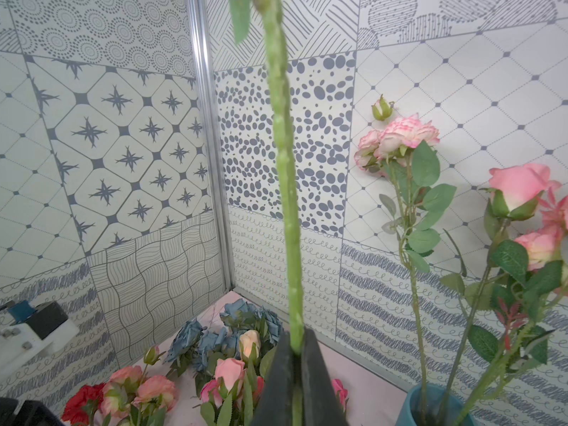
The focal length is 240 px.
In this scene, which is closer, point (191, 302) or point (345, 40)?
point (345, 40)

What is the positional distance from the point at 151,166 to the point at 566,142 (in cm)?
72.3

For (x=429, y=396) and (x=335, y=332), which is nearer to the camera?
(x=429, y=396)

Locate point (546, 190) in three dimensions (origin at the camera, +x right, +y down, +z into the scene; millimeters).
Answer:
(269, -22, 233)

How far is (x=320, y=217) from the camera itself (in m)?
0.544

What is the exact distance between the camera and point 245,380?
1.417ft

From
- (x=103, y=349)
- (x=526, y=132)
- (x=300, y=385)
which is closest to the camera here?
(x=300, y=385)

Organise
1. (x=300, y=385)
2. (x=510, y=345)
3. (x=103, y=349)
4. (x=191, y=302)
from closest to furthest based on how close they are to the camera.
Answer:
(x=300, y=385), (x=510, y=345), (x=103, y=349), (x=191, y=302)

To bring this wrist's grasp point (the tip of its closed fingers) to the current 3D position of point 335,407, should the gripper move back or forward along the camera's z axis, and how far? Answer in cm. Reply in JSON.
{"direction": "back", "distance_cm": 3.4}

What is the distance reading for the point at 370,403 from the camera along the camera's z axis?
47.2 cm

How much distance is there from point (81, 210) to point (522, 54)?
0.744 meters

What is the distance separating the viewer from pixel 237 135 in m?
0.627

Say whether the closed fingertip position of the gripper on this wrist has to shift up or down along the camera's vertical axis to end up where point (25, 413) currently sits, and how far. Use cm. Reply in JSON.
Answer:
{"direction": "down", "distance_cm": 11.3}

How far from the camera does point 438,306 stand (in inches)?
17.21

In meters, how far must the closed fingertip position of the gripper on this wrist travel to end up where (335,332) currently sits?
0.578

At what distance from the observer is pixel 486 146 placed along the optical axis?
1.089 feet

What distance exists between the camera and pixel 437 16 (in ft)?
1.068

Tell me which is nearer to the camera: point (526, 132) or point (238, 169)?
point (526, 132)

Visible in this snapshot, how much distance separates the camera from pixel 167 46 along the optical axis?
0.540m

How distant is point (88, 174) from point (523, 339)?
68.9cm

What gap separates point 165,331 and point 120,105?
0.547 m

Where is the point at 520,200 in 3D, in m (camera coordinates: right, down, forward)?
(0.250, -0.012, 0.241)

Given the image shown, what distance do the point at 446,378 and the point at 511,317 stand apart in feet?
1.074

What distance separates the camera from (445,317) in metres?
0.435

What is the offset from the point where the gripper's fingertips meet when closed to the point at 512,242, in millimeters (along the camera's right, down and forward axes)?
(213, -23, 122)

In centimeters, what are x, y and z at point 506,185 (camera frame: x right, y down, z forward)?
(24.2, -2.8, 25.0)

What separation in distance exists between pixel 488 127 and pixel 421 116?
0.089 metres
